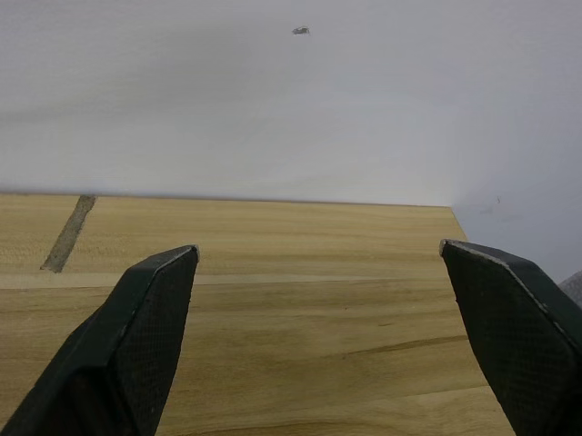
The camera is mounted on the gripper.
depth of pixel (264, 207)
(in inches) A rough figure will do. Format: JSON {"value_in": 9}
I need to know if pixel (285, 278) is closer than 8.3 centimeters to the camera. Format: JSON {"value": false}
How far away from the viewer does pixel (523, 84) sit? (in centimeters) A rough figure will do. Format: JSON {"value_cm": 19}
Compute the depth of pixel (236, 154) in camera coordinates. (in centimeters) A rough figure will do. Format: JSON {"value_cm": 21}
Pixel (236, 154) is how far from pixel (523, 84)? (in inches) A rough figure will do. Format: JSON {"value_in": 7}
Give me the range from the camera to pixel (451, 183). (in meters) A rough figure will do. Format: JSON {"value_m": 0.26}
